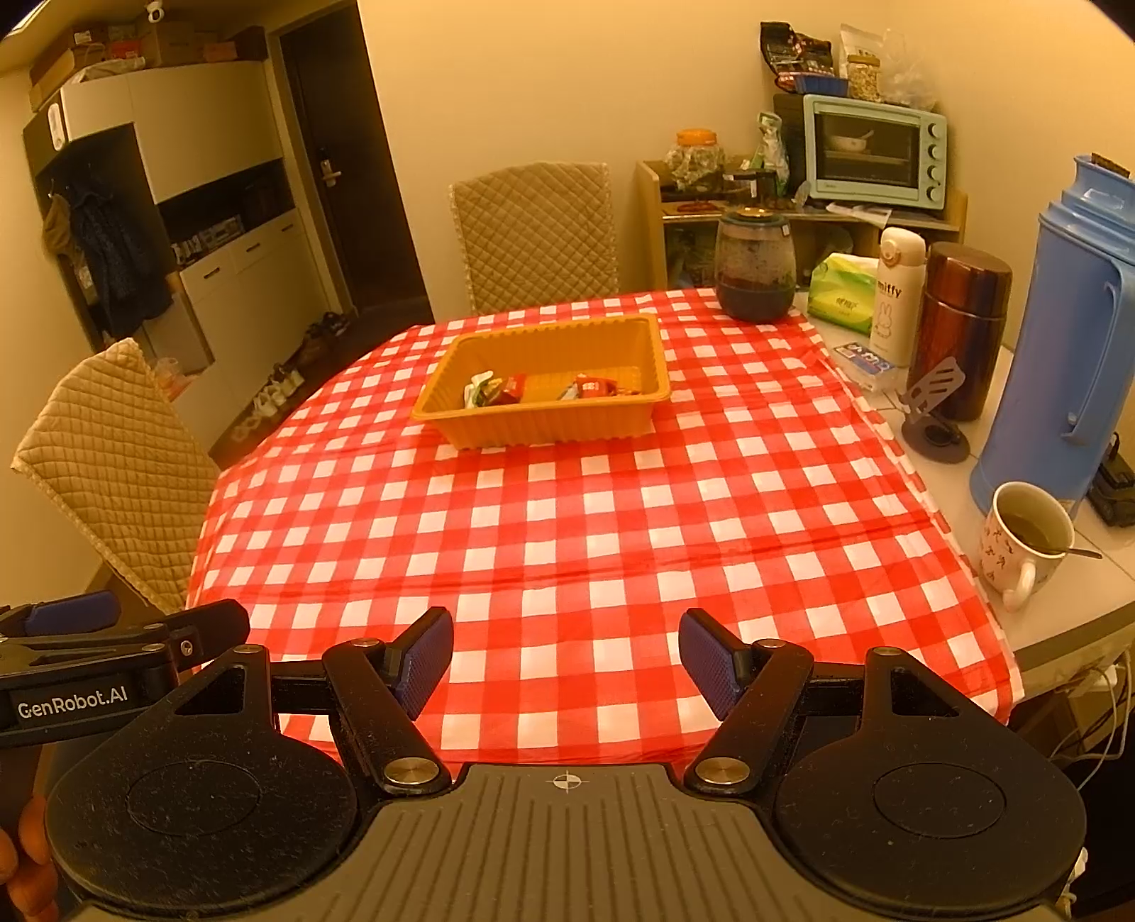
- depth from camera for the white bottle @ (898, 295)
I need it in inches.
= 21.7
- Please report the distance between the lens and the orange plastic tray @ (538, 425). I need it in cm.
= 55.7
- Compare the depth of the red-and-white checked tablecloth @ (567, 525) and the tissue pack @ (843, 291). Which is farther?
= tissue pack
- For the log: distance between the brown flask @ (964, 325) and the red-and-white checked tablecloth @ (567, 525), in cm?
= 49.2
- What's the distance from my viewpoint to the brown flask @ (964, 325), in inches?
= 17.6
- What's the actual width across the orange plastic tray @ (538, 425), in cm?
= 27.5
